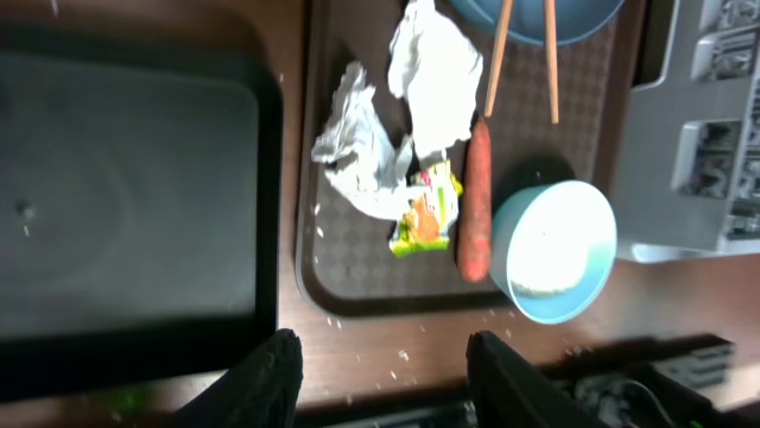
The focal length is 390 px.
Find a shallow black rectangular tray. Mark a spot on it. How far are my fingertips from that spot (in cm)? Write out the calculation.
Where the fingertips would meet: pixel (379, 351), depth ~ 9.5 cm
Shallow black rectangular tray: pixel (131, 203), depth ~ 23.0 cm
Ahead = object depth - fingertip depth = 23.0 - 9.5 = 13.5 cm
Right of the fingertips ~ -15.1 cm
Down from the fingertips ~ -4.0 cm
Straight-line distance = sqrt(ahead**2 + right**2 + down**2) = sqrt(13.5**2 + (-15.1)**2 + (-4.0)**2) = 20.6 cm
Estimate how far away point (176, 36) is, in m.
0.226
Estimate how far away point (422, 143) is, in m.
0.278
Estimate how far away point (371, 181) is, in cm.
25.5
